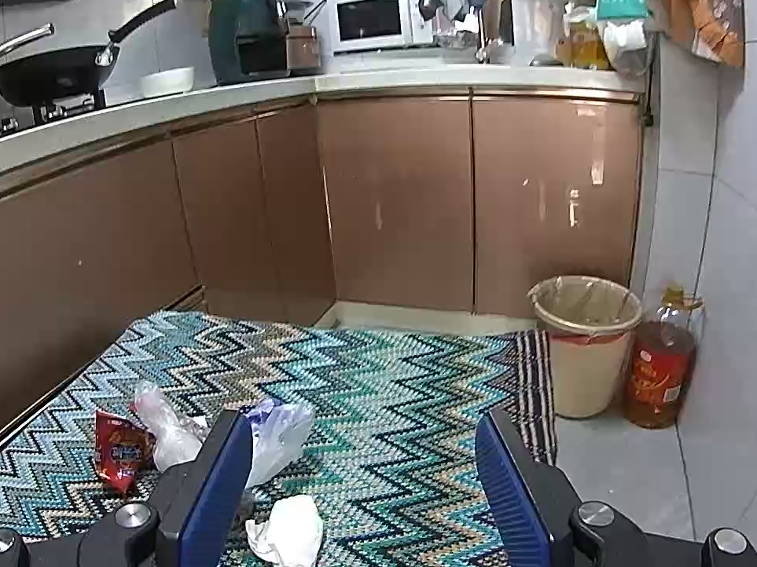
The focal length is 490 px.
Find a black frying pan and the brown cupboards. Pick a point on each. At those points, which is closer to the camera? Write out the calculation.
Black frying pan: pixel (57, 78), depth ≈ 79.6 cm
Brown cupboards: pixel (395, 200), depth ≈ 136.0 cm
Compare the depths: 79.6 < 136.0
Closer: black frying pan
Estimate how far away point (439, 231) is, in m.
1.356
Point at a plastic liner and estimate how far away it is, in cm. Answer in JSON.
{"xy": [588, 301], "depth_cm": 113.9}
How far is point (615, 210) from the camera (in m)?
1.139
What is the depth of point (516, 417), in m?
0.453
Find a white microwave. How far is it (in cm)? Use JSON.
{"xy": [372, 20], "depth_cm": 161.9}
